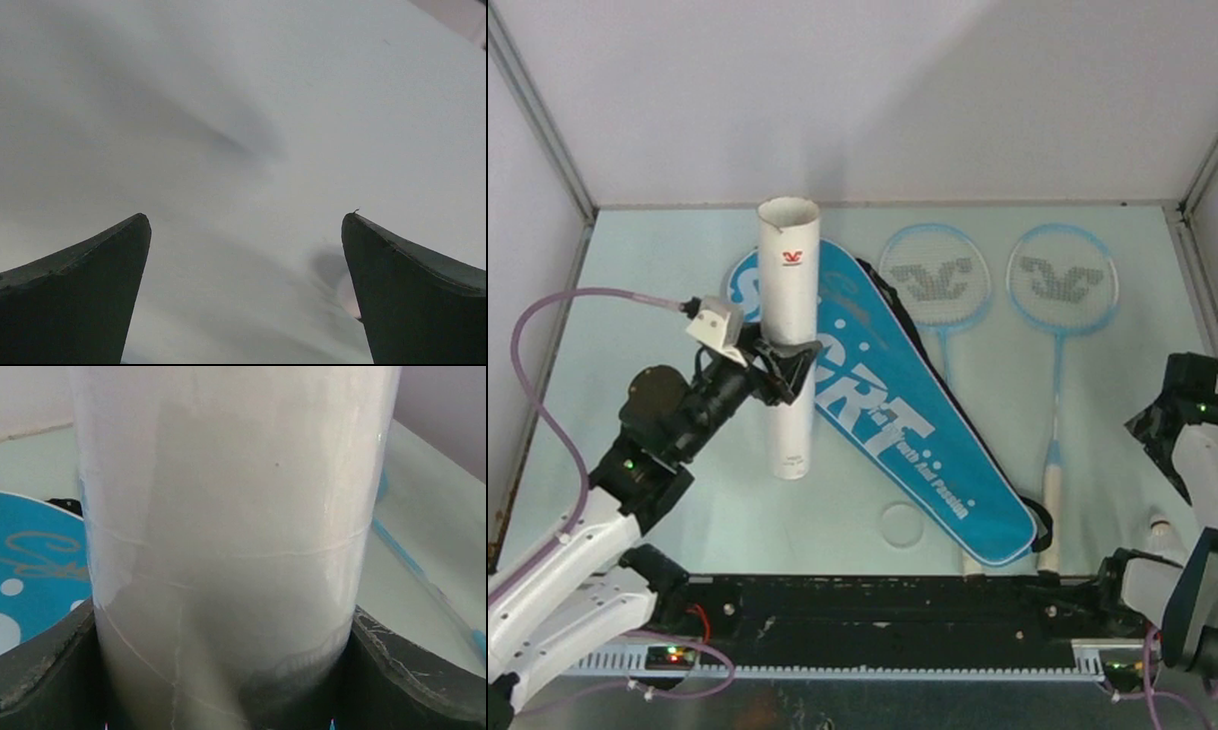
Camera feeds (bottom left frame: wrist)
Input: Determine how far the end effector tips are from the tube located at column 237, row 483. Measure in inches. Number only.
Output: 3.1
